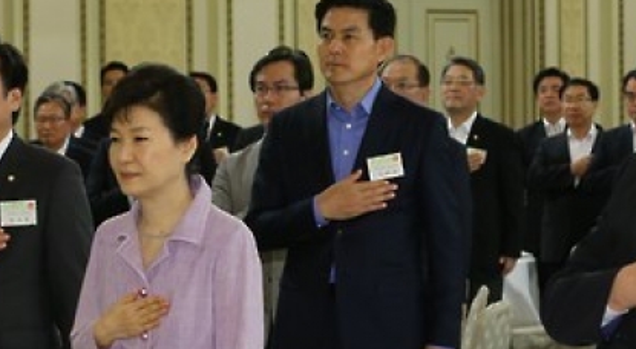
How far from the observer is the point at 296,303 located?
15.8ft

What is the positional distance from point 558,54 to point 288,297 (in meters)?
7.66

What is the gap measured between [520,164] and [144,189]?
5948 mm

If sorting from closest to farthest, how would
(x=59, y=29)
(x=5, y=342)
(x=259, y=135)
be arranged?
(x=5, y=342) < (x=259, y=135) < (x=59, y=29)

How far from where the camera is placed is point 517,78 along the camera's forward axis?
1233 centimetres

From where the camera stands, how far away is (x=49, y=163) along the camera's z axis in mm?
4542

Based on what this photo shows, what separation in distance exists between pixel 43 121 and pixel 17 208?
4.86 metres

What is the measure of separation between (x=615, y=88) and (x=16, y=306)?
8.47 metres

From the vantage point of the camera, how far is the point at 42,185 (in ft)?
14.8

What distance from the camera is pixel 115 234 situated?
3.35 m

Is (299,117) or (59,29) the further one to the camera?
(59,29)

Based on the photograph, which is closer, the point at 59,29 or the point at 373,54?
the point at 373,54

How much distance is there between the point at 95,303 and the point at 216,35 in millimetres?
7874

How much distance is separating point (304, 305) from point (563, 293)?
2123 mm

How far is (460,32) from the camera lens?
12.3 m

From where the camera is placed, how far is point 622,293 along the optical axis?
8.32 feet

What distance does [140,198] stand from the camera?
3333mm

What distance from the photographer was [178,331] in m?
3.23

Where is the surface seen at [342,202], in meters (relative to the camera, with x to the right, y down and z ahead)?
(0.06, 0.07, 4.58)

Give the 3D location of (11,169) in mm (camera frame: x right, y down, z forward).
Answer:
(-738, -13, 4521)

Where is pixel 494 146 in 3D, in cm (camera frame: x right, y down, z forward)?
(85, -14, 901)

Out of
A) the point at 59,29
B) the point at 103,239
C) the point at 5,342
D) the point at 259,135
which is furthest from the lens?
the point at 59,29
